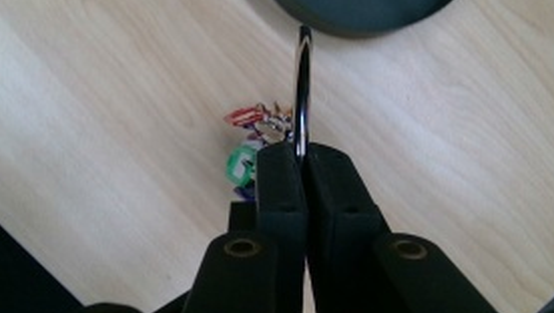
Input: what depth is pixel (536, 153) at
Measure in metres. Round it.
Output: I'd estimate 0.32 m.
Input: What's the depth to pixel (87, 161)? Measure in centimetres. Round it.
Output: It's roughly 28 cm from the lens.
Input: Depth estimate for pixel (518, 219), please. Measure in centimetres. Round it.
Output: 33 cm.
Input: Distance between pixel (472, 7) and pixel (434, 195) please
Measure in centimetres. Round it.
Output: approx 13 cm
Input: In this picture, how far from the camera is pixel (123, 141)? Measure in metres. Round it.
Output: Maybe 0.28 m.
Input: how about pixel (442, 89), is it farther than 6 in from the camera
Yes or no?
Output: Yes.
